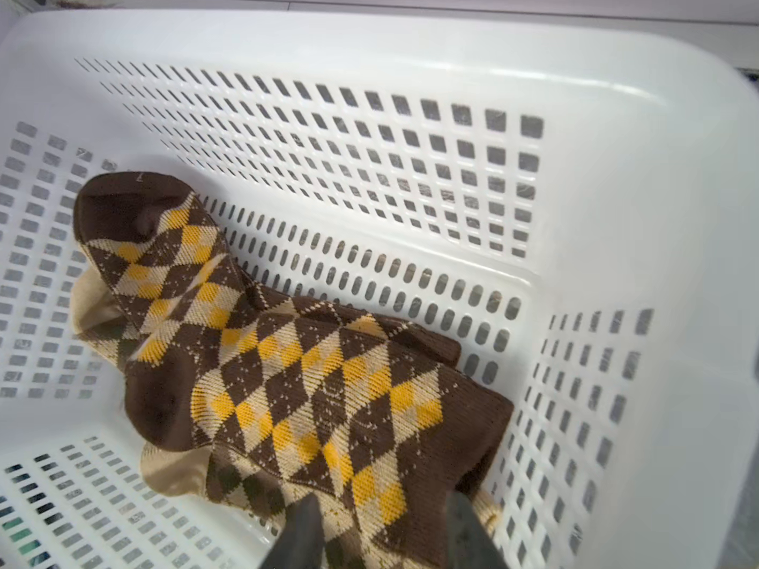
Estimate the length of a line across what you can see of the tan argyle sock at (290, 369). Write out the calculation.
Actual size: about 12.7 cm
Endpoints: (206, 487), (337, 305)
Size in the image = sqrt((337 - 206)^2 + (487 - 305)^2) = 224 px
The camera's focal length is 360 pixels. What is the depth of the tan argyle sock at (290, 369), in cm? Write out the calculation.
Distance from the camera = focal length * actual size / size in the image = 360 * 12.7 / 224 = 20.4 cm
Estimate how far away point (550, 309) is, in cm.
15.9
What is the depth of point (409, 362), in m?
0.176
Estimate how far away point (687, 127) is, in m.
0.071
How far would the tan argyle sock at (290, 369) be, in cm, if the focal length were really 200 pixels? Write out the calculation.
Distance from the camera = focal length * actual size / size in the image = 200 * 12.7 / 224 = 11.3 cm
